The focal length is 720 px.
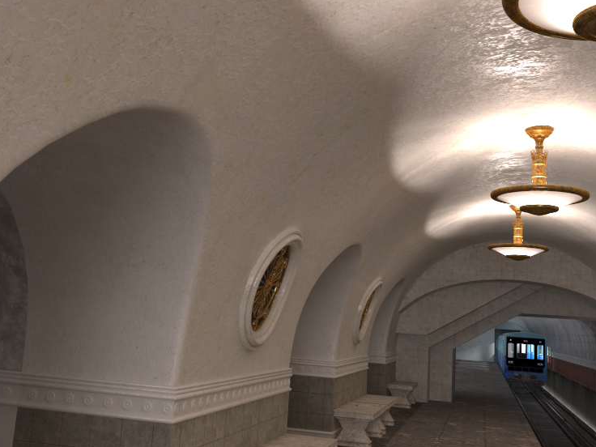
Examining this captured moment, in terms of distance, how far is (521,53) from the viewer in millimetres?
5715

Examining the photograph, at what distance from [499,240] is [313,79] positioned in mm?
13145

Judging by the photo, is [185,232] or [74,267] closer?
[185,232]

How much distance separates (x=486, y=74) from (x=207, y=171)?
278 centimetres

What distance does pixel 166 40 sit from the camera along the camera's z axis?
11.2 ft

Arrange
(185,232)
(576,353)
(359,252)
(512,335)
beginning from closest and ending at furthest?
(185,232)
(359,252)
(576,353)
(512,335)

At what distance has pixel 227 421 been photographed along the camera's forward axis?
6380mm

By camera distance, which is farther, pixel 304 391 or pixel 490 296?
pixel 490 296

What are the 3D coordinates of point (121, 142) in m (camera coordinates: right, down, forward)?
(-1.13, -0.52, 4.56)

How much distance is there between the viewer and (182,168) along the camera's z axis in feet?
15.5

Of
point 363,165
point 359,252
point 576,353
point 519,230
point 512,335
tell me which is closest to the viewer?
point 363,165

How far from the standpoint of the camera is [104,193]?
507 centimetres

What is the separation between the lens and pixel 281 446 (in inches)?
292

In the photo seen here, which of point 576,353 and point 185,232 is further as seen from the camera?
point 576,353

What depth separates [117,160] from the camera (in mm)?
4789

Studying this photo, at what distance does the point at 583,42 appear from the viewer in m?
5.49

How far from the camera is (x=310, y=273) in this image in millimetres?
8299

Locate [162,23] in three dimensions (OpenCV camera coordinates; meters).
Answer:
(-0.63, -0.93, 3.28)

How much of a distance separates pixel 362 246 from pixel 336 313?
59.4 inches

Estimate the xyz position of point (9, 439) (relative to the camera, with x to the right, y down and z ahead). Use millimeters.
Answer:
(-2207, 1646, 5537)

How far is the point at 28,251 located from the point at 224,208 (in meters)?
1.63

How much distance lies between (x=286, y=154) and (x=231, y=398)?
233 centimetres

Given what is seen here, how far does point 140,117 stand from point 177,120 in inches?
8.5
